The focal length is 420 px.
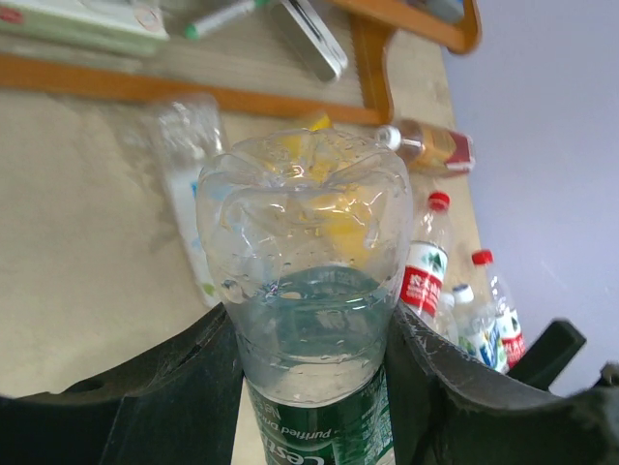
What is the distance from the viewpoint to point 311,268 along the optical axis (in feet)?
0.391

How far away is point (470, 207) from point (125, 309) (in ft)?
1.933

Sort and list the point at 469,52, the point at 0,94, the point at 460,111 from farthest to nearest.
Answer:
the point at 460,111 > the point at 469,52 > the point at 0,94

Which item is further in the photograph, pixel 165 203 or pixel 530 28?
pixel 530 28

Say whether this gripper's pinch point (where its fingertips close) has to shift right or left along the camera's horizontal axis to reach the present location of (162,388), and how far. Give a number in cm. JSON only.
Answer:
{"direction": "left", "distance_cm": 2.8}

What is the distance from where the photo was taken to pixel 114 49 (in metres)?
0.337

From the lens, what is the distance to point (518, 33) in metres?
0.662

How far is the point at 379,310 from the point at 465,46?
42.3 cm

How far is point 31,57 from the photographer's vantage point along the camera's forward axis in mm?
311

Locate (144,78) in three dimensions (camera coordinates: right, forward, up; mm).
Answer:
(-136, 355, 127)

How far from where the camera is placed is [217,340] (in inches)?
3.96

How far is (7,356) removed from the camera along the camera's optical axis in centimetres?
29.0

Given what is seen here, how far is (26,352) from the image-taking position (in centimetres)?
29.7

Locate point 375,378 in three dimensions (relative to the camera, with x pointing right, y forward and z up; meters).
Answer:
(0.021, 0.130, -0.046)

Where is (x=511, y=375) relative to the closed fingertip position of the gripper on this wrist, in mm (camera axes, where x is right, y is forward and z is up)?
(131, 117, -69)

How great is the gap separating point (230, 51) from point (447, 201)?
0.351 m

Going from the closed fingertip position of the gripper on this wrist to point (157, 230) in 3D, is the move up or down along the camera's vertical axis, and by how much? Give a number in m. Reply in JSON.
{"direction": "up", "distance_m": 0.027}

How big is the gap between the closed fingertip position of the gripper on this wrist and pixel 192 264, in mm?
250

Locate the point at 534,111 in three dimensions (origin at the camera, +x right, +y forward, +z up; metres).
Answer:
(0.373, 0.663, 0.199)

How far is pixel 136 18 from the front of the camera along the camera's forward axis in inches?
12.71

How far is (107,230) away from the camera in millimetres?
342

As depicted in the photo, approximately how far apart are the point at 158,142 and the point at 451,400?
322 millimetres

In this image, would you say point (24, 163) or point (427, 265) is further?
point (427, 265)

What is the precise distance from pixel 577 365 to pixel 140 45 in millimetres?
775

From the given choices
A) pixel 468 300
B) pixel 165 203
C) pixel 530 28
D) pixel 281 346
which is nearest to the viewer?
pixel 281 346

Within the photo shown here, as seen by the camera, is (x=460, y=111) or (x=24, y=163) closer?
(x=24, y=163)

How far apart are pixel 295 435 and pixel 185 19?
385 millimetres
